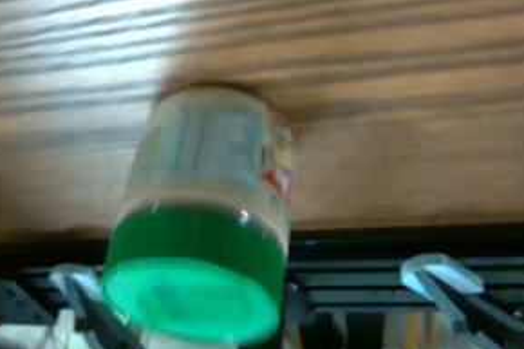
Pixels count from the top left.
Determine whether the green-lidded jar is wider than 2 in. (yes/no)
Yes.
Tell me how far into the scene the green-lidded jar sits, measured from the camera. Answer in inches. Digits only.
7.6
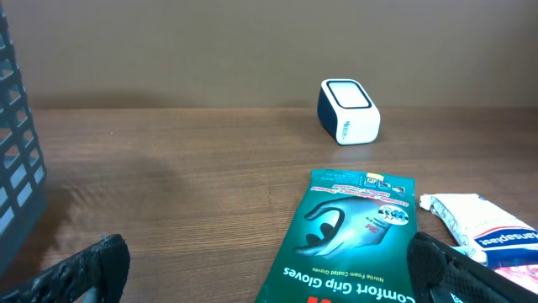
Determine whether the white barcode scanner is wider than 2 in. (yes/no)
Yes.
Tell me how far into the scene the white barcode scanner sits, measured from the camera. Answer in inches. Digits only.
19.1
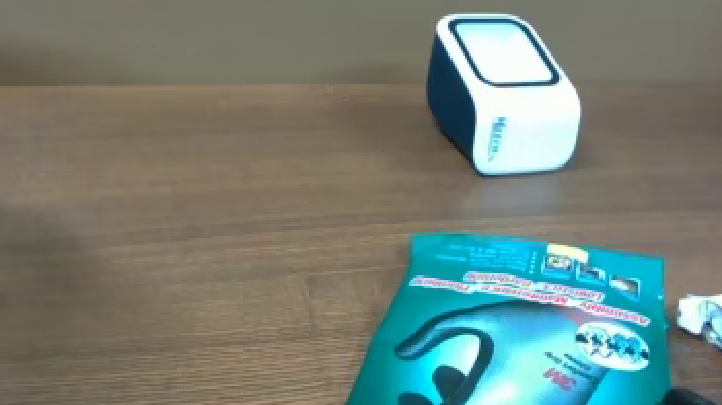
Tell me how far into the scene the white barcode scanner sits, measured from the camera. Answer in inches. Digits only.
18.9
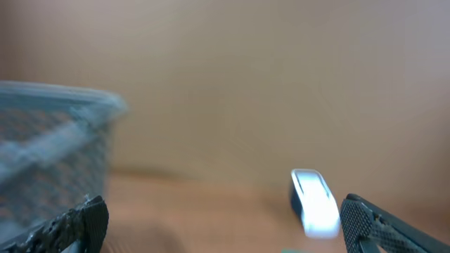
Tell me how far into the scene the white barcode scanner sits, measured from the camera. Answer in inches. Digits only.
21.0
